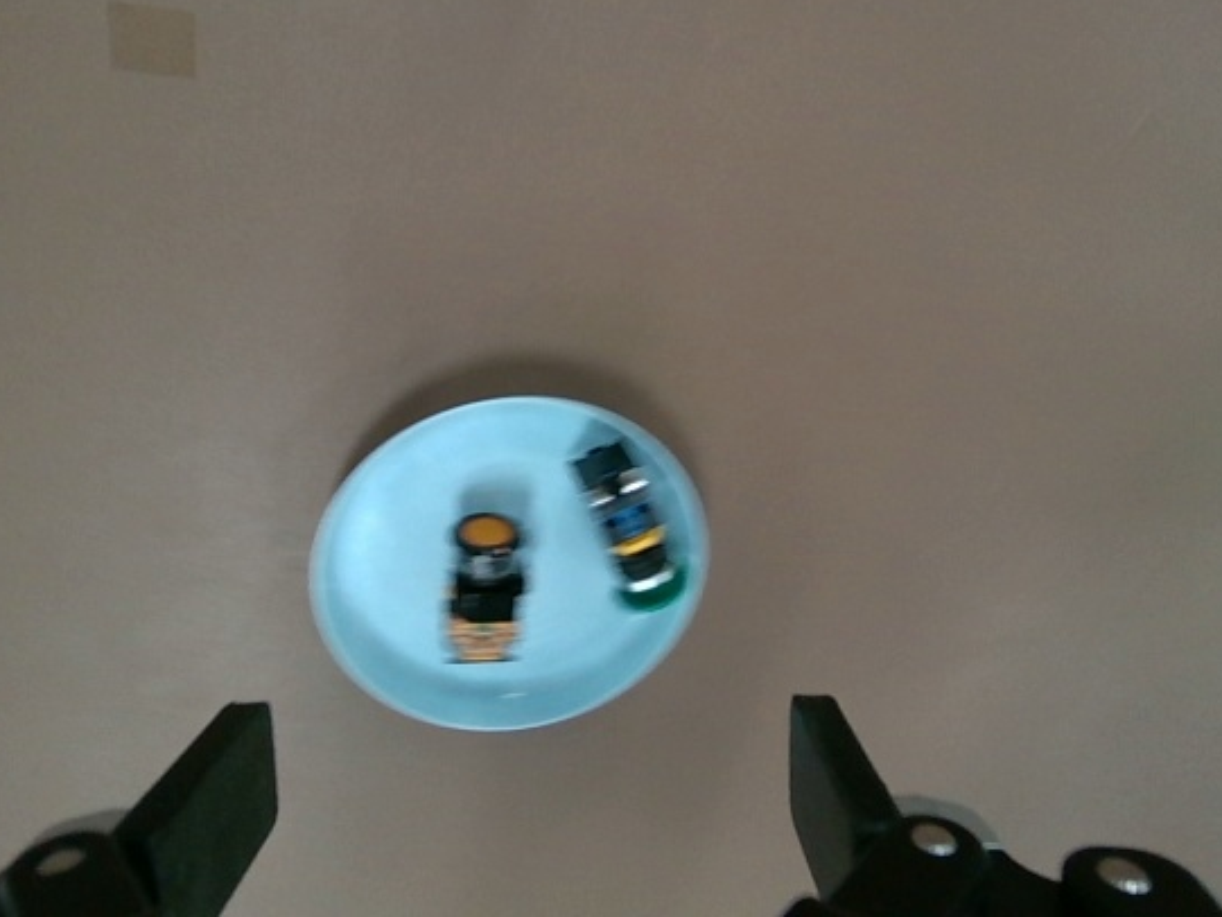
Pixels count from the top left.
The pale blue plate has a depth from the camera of 40.9 cm.
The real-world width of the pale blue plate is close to 18.8 cm.
